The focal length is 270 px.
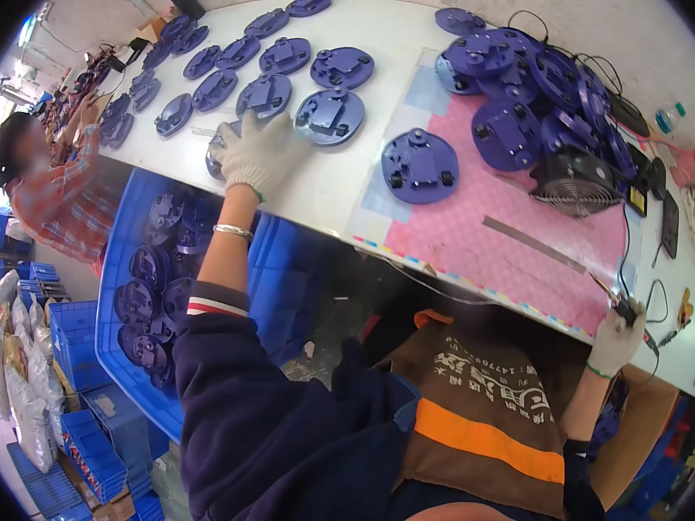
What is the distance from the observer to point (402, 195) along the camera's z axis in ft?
1.149

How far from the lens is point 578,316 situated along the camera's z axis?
29.7cm

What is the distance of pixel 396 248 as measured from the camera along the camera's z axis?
1.164 feet

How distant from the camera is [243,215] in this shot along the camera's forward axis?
0.331 m

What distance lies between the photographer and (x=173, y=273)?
0.535m

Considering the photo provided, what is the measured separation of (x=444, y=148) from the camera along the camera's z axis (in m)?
0.334

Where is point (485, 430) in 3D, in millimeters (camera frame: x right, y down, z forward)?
(135, 166, 196)

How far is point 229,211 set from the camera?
33.0 cm

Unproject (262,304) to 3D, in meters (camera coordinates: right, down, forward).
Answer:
(-0.166, 0.084, 0.496)

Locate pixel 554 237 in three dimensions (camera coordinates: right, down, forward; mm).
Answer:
(311, -37, 312)

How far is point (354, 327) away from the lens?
1.058 m

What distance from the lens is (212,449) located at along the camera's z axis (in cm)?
14.4

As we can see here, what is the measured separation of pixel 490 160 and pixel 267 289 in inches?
17.67
